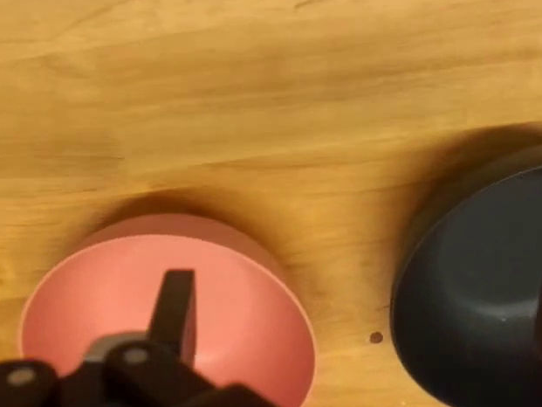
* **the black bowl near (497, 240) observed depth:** 15.4 inches
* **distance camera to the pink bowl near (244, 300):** 16.2 inches
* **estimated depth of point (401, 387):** 18.1 inches
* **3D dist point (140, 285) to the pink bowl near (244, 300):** 2.7 inches
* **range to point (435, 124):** 14.4 inches
